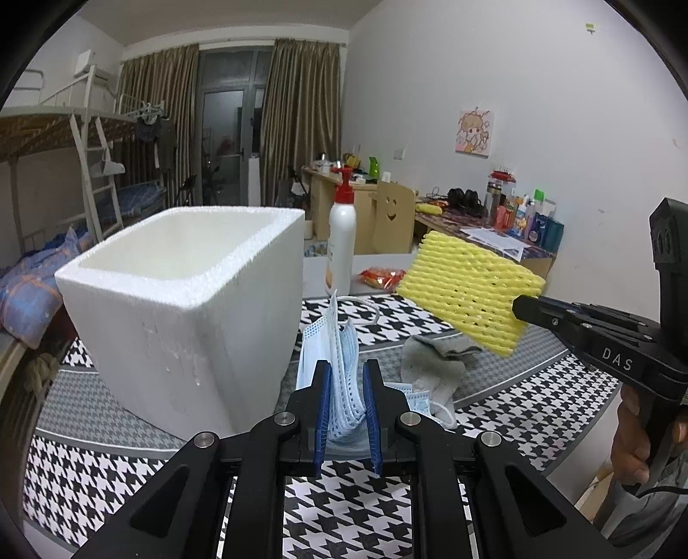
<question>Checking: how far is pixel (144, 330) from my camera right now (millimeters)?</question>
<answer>110 mm</answer>
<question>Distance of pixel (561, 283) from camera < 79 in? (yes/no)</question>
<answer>Yes</answer>
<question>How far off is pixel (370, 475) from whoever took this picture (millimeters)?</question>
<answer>187 mm</answer>
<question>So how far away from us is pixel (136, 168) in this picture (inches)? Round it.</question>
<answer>96 in</answer>
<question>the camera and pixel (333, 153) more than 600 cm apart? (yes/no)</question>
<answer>No</answer>
